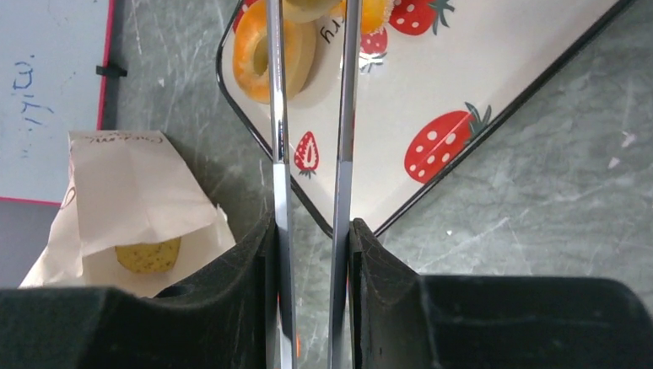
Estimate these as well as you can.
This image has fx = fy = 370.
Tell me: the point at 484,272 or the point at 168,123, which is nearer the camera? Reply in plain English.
The point at 484,272 is closest.
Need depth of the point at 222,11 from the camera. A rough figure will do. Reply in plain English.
Around 408 mm.
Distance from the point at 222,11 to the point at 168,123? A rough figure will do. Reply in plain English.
The distance is about 185 mm.
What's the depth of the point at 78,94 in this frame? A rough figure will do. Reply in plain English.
560 mm from the camera.
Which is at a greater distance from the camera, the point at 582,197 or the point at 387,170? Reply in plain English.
The more distant is the point at 387,170.
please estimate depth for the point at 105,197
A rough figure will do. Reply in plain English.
Estimated at 352 mm.
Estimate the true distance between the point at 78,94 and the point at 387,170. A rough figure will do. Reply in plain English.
approx 514 mm
